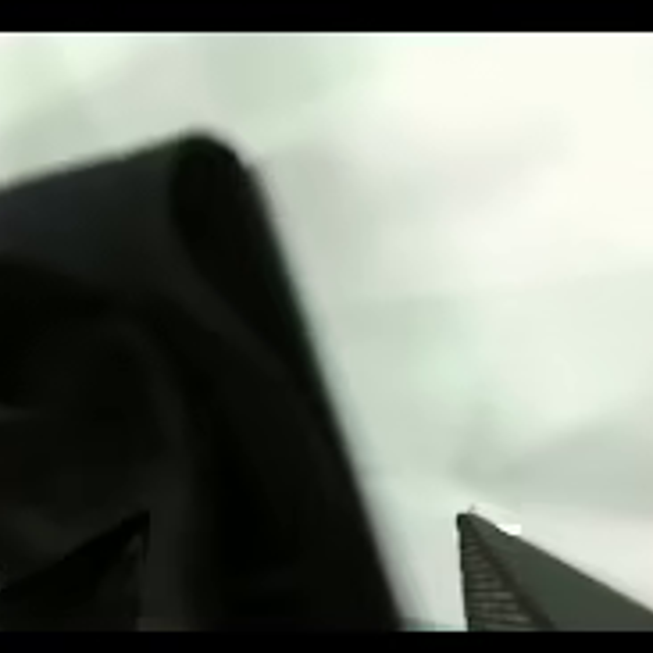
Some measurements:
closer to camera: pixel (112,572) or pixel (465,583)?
In the comparison between pixel (112,572) and pixel (465,583), the closer to the camera is pixel (112,572).
